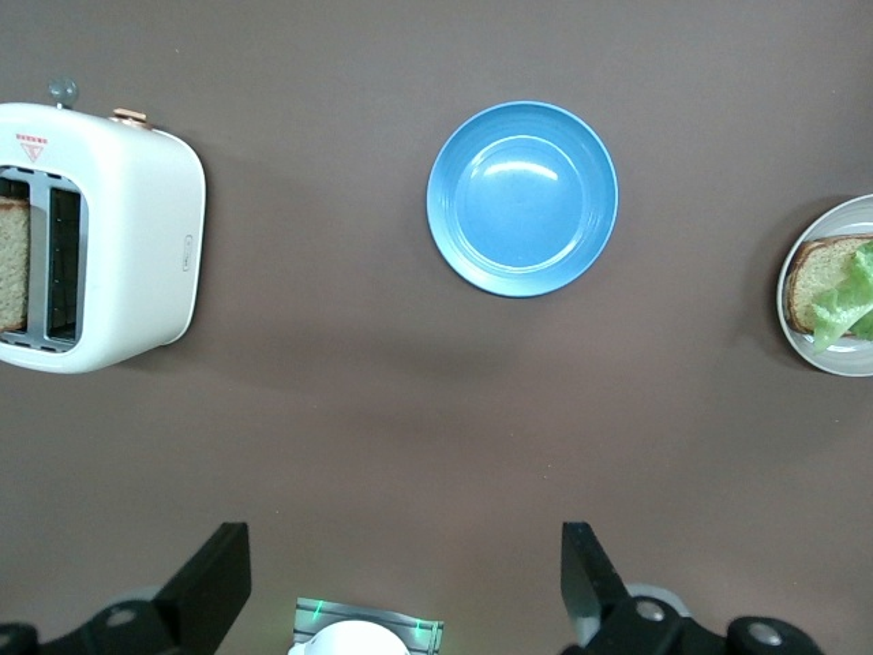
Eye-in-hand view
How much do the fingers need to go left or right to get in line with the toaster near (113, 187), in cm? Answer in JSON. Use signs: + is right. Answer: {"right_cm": -25.9}
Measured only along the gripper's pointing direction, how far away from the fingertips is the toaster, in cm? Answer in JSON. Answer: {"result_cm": 28.0}
